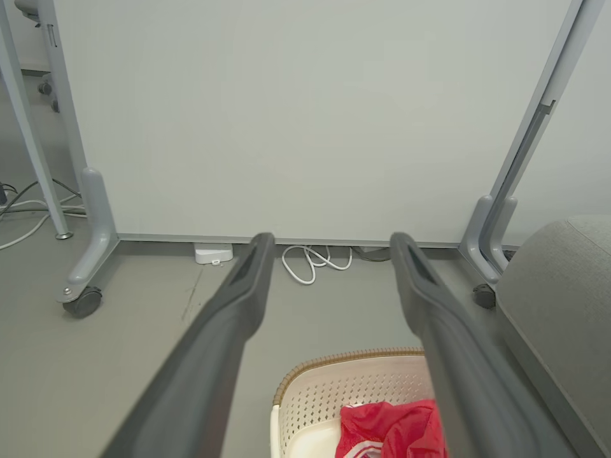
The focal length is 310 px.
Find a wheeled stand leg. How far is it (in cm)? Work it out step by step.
Location: (78, 296)
Opposite edges: (78, 317), (104, 184)
Apparent size = √((104 − 78)² + (317 − 184)²) = 136 px
Real size ≈ 27.9 cm
Depth = focal length × real size / apparent size = 310 × 27.9 / 136 = 63.6 cm
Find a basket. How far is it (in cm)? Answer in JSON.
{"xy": [372, 376], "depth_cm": 48.0}
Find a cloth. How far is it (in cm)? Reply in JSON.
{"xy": [386, 431], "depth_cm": 43.0}
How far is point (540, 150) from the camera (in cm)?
78.5
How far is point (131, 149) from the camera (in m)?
0.626
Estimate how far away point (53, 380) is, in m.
0.494
